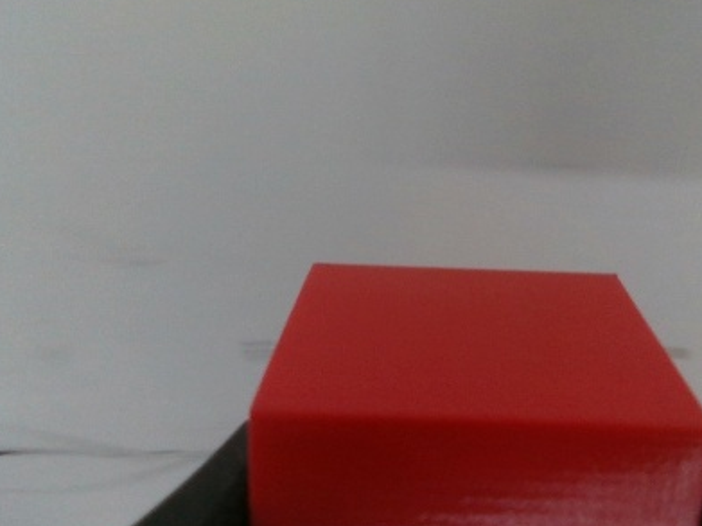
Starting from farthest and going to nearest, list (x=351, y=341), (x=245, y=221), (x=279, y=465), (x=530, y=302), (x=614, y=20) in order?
(x=245, y=221) → (x=614, y=20) → (x=530, y=302) → (x=351, y=341) → (x=279, y=465)

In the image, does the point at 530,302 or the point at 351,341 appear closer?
the point at 351,341

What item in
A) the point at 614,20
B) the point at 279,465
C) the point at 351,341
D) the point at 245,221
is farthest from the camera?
the point at 245,221

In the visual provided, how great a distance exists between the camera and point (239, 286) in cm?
21.7

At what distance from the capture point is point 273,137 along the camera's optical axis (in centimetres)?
20.8

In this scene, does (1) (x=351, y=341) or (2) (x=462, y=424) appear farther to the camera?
(1) (x=351, y=341)

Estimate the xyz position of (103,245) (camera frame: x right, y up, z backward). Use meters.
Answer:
(-0.065, 0.005, -0.219)

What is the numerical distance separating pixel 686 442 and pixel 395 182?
0.393 feet

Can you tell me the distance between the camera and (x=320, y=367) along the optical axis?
0.111 meters

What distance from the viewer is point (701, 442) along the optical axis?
0.098 metres

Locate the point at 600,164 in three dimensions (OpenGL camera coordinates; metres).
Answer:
(0.061, 0.024, -0.196)

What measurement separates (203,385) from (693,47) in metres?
0.151

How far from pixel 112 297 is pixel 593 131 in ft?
0.433

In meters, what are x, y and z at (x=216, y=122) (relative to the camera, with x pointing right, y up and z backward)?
(-0.034, 0.035, -0.209)

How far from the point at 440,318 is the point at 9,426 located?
0.507 ft

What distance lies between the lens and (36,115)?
0.213m

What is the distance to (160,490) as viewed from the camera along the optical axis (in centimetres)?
23.4

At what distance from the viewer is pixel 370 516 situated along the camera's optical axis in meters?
0.099

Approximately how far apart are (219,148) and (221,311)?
0.043m

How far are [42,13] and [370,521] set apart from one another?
0.162m

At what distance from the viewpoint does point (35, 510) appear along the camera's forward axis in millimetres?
242

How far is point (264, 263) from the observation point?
215 millimetres

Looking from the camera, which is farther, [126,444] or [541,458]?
[126,444]
